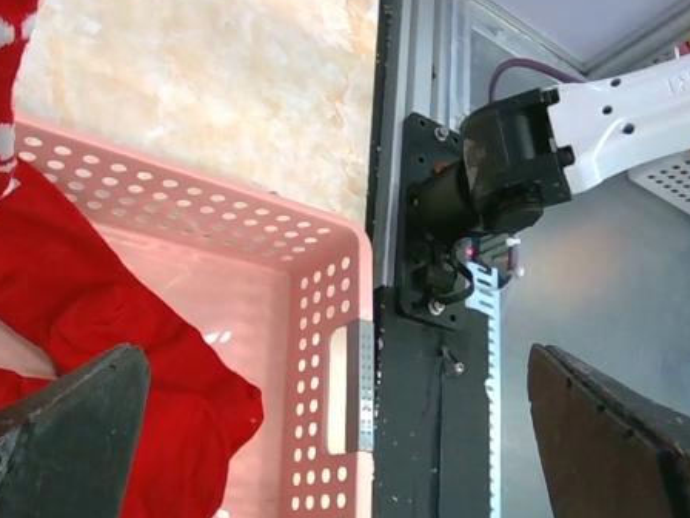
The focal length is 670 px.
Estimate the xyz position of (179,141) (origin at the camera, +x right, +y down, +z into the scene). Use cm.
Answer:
(-11.9, -8.5, 47.9)

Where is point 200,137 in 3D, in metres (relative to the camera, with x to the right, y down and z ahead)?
(-0.106, -0.089, 0.490)

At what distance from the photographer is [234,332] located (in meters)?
0.448

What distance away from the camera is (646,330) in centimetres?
72.6

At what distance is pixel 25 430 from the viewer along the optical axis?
0.305 feet

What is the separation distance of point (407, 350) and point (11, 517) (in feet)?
1.481

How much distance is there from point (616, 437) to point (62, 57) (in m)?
0.448

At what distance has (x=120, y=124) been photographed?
456 mm

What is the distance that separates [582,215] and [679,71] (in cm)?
30.5

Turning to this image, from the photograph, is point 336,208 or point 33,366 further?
point 336,208

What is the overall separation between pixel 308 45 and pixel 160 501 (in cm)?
39.5

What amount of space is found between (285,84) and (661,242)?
1.685 feet

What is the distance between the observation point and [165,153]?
0.469 m

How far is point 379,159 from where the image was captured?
0.587 meters

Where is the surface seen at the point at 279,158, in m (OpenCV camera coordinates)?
(-0.052, -0.079, 0.526)

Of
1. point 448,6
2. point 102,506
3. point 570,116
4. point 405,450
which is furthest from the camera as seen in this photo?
point 448,6

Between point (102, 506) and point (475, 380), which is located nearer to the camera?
point (102, 506)

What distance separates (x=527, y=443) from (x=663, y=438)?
0.510m

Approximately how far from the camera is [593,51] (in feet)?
2.719

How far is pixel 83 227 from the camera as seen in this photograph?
1.259 ft

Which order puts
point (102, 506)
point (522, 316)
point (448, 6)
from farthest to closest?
point (448, 6)
point (522, 316)
point (102, 506)

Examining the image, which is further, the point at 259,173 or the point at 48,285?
the point at 259,173

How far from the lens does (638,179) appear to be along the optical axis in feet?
2.651
